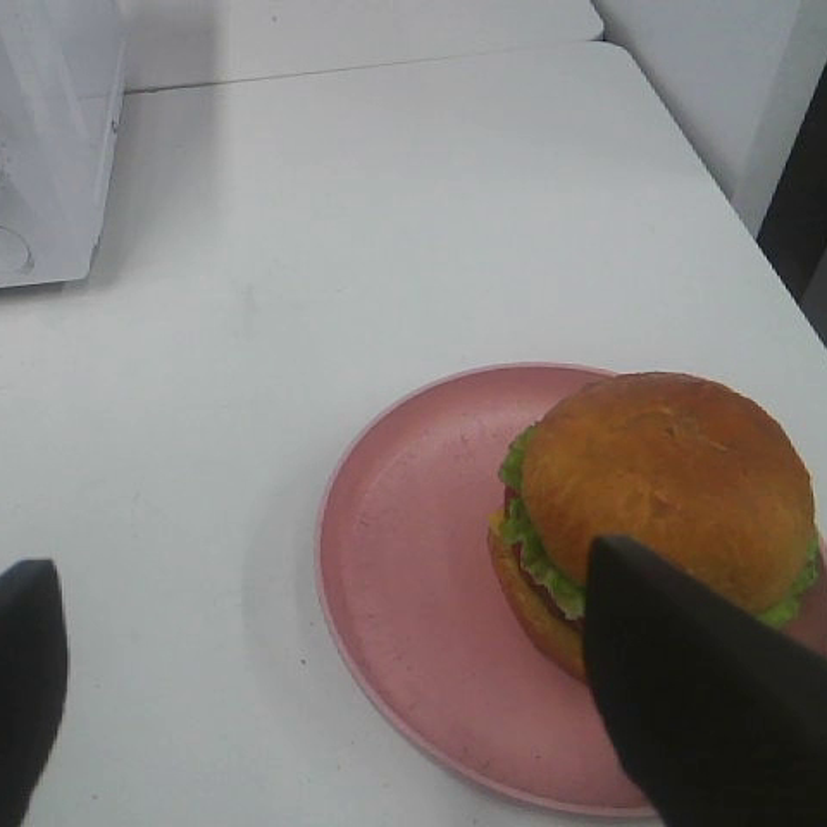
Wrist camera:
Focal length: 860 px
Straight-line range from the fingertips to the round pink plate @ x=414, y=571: 27.4 cm.
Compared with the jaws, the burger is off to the right.
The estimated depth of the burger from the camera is 26.2 cm.
